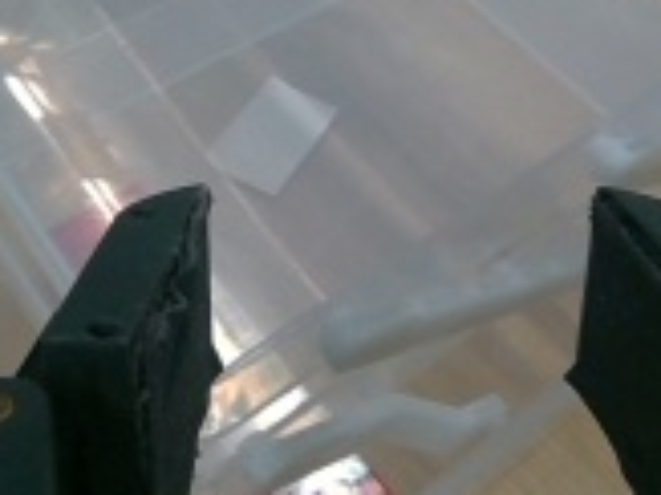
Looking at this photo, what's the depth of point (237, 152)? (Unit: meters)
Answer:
0.291 m
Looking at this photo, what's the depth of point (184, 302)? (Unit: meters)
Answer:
0.089 m
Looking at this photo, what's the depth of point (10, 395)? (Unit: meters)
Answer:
0.072 m
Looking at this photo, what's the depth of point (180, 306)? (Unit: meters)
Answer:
0.086 m
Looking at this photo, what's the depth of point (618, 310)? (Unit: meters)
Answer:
0.092 m
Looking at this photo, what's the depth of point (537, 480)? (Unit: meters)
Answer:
0.280 m
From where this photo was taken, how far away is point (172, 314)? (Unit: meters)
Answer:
0.084 m
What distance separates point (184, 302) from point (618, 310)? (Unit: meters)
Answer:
0.045 m
